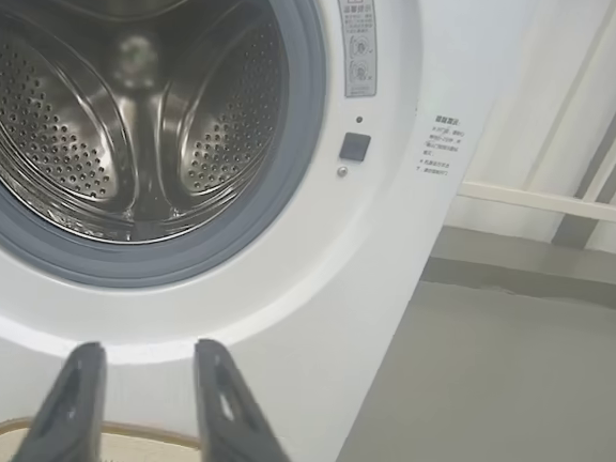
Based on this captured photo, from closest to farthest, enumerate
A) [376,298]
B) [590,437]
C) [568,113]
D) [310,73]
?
[310,73]
[376,298]
[590,437]
[568,113]

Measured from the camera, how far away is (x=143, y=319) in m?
0.47

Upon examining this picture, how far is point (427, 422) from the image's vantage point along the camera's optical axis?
2.818ft

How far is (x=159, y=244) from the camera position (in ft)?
1.54

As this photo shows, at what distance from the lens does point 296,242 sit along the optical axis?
0.48 m

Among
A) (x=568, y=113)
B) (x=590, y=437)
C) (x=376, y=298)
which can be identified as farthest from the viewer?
(x=568, y=113)

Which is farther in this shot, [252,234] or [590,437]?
[590,437]

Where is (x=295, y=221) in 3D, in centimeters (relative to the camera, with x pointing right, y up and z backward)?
(-1.1, 0.7, -47.1)

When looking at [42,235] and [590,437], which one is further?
[590,437]

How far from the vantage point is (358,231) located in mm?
478

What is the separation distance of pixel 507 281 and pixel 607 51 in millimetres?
582

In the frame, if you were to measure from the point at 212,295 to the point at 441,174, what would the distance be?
0.714 ft

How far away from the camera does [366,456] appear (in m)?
0.75

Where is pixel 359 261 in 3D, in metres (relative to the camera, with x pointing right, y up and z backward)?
(0.044, -0.028, -0.482)

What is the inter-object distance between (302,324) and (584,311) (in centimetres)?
110.8

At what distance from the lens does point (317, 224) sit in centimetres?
47.5

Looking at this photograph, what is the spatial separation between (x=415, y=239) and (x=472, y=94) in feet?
0.40

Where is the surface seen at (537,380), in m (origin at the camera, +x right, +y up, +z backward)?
(0.408, -0.274, -1.063)

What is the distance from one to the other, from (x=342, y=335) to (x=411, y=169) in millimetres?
165

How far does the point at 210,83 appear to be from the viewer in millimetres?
463

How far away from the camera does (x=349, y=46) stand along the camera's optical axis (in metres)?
0.42

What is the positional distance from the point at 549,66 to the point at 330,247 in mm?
1138

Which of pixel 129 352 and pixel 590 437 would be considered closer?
pixel 129 352
